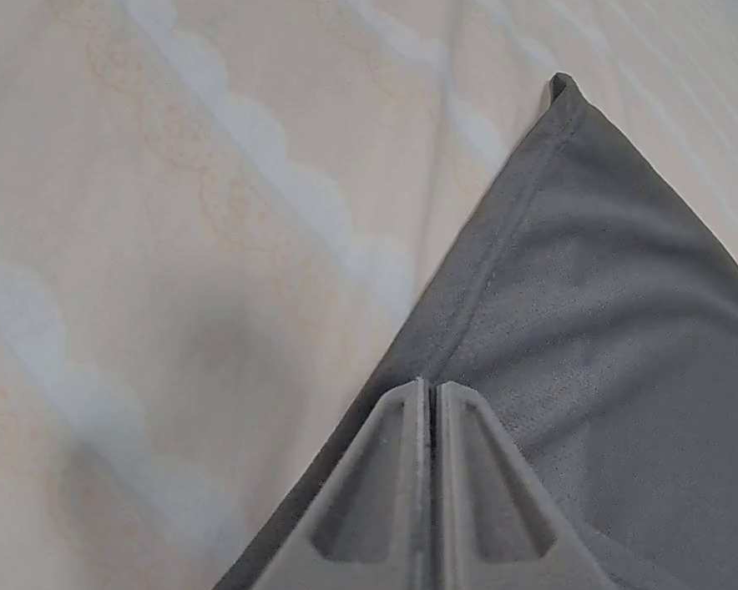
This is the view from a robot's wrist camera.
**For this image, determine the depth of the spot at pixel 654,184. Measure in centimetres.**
~17.7 centimetres

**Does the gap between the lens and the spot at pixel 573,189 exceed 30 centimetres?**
no

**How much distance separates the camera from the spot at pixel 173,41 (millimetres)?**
~114 millimetres

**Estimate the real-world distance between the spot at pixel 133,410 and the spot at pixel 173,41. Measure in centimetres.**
~10.5 centimetres

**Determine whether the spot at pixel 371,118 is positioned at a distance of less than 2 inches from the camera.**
no

